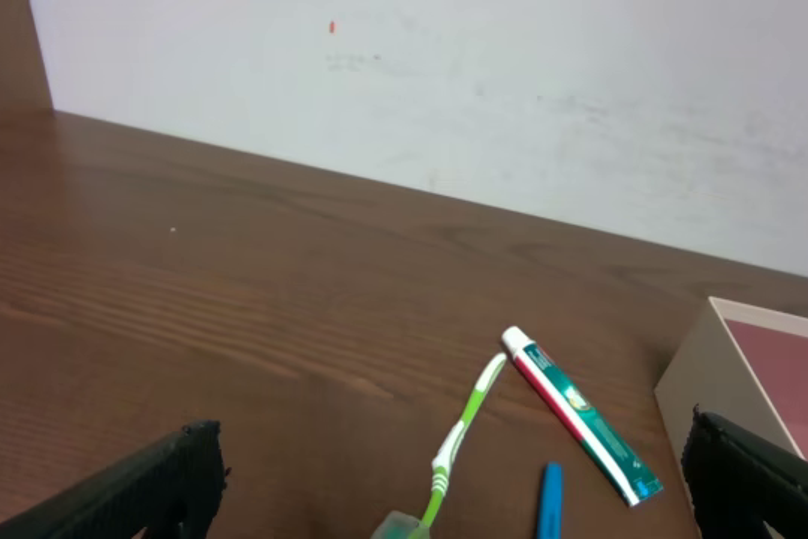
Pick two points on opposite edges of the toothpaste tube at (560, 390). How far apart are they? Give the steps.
Actual span: about 14.3 cm
Edge pixels: (510, 328), (647, 497)
Apparent span = sqrt((647 - 510)^2 + (497 - 328)^2) = 218 px
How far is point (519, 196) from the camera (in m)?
0.614
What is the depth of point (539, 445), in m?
0.311
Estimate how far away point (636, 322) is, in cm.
45.6
